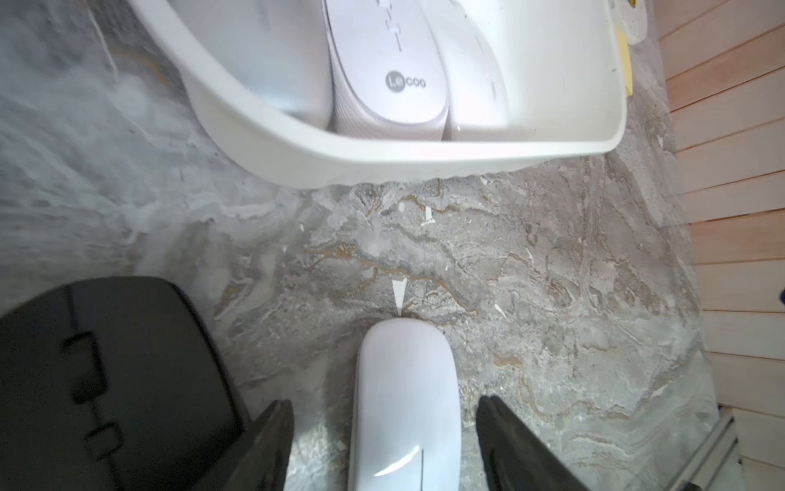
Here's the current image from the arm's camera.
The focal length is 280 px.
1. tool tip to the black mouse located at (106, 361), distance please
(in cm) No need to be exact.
Around 8 centimeters.
